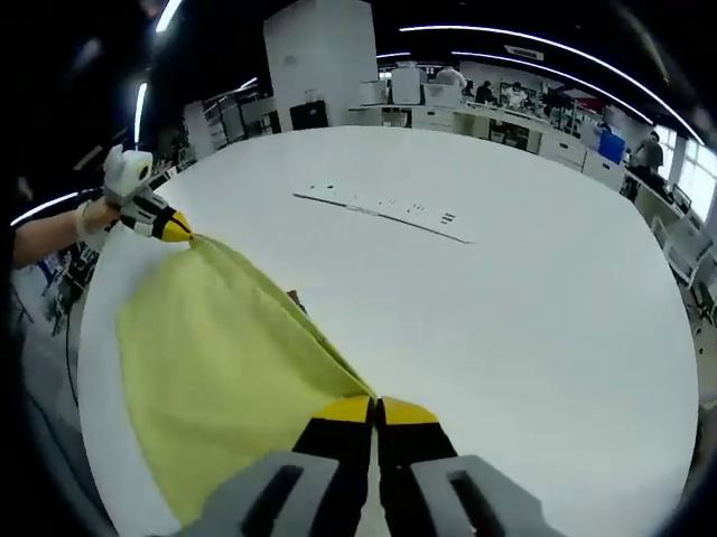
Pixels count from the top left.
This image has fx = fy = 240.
I need to know: is the spot at <546, 229> nearer the camera than the spot at <570, 333> is?
=> No.
Figure out whether the spot at <426, 91> or the spot at <326, 212> is nearer the camera.
=> The spot at <326, 212>.
I wonder if the spot at <496, 291> is further away from the camera than the spot at <472, 100>.
=> No.
